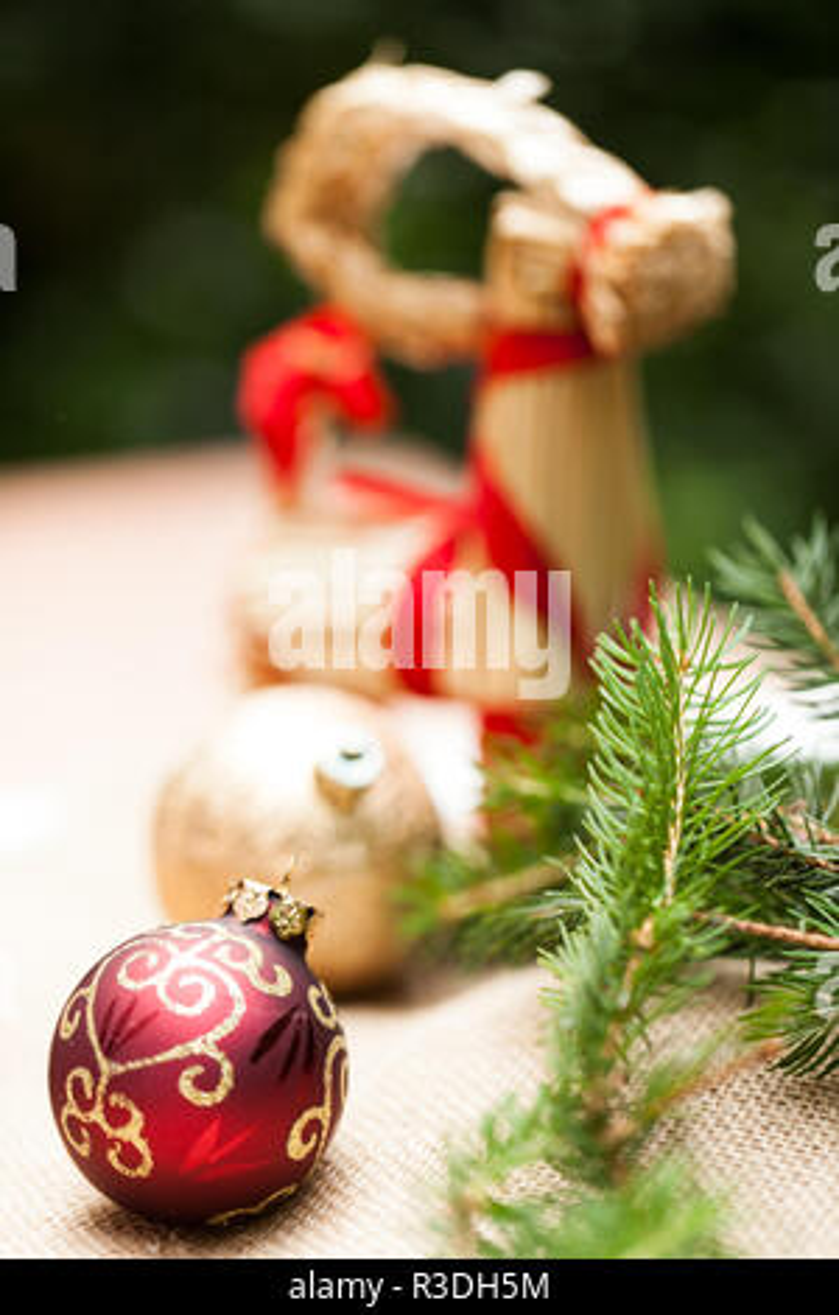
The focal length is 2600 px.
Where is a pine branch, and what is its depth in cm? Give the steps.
Pixel: (630, 947)
Edge pixels: (563, 1254), (708, 600)
Size in pixels = √((708 - 563)² + (1254 - 600)²) = 670 px
Physical size ≈ 12.3 cm
Depth = focal length × physical size / size in pixels = 2600 × 12.3 / 670 = 47.7 cm
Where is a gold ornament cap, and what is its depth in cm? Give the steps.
Pixel: (269, 905)
Edge pixels: (227, 891), (309, 921)
Size in pixels = √((309 - 227)² + (921 - 891)²) = 87 px
Physical size ≈ 1.7 cm
Depth = focal length × physical size / size in pixels = 2600 × 1.7 / 87 = 50.8 cm
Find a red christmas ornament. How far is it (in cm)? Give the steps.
Pixel: (202, 1064)
Edge pixels: (135, 1210), (281, 893)
Size in pixels = √((281 - 135)² + (1210 - 893)²) = 349 px
Physical size ≈ 6.7 cm
Depth = focal length × physical size / size in pixels = 2600 × 6.7 / 349 = 49.9 cm
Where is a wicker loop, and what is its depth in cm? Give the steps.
Pixel: (524, 219)
Edge pixels: (278, 163), (731, 281)
Size in pixels = √((731 - 278)² + (281 - 163)²) = 468 px
Physical size ≈ 12.0 cm
Depth = focal length × physical size / size in pixels = 2600 × 12.0 / 468 = 66.7 cm
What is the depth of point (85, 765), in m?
0.799
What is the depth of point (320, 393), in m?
0.808
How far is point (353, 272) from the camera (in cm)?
72.5
